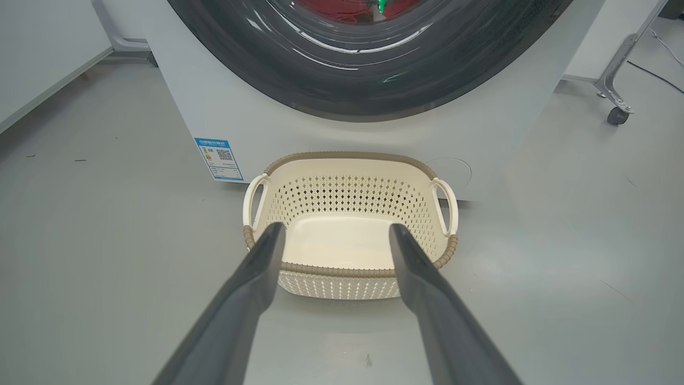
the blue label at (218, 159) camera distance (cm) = 52.4
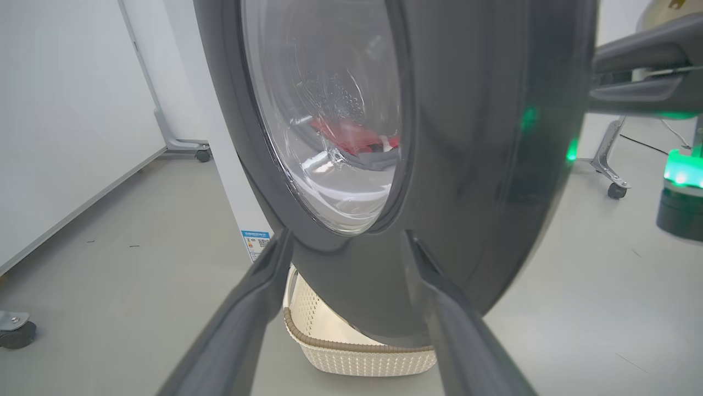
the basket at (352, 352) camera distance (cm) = 37.2
